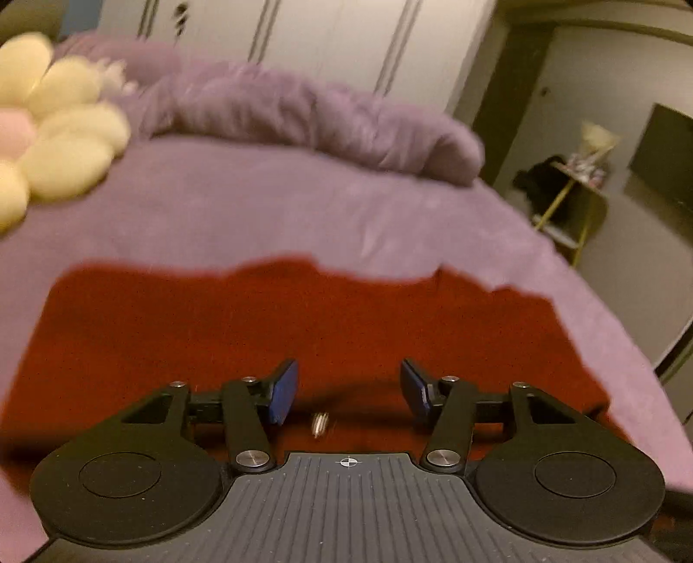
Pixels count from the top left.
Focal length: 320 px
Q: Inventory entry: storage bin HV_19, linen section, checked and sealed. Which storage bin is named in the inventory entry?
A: The storage bin is HV_19.
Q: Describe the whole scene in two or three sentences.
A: A black and grey gripper with blue-tipped fingers is in the foreground, in front of red fabric laid on a mauve bed cover. A pale yellow, petal-shaped cushion is at the left, and a rolled-up mauve cover lies towards the back of the bed. Behind the bed are white cabinet doors, with a small gold-framed stand and a dark screen-like panel on the right.
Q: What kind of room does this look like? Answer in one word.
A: Bedroom
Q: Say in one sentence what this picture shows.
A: A robot gripper is held over a piece of red fabric, possibly a garment, spread out on a bed.
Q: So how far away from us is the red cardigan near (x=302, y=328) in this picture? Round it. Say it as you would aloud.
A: Twenty-five centimetres.
